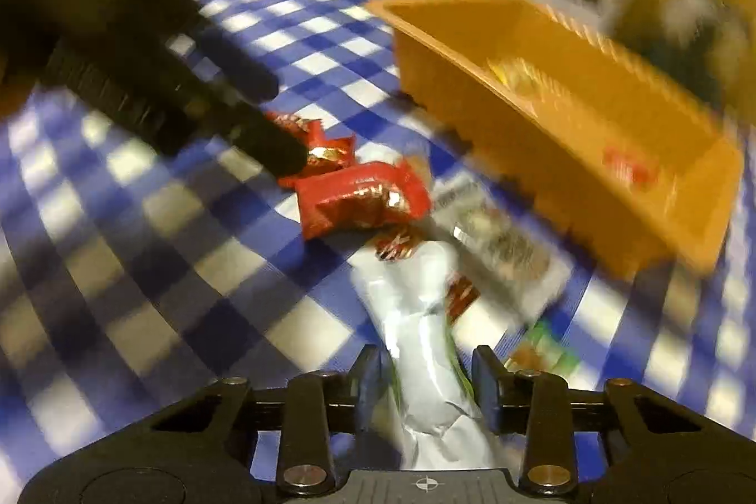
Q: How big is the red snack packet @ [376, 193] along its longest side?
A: Roughly 5.9 cm
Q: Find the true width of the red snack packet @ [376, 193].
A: Roughly 3.0 cm
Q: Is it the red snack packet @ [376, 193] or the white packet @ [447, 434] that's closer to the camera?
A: The white packet
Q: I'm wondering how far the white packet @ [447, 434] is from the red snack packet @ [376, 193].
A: Roughly 11.0 cm
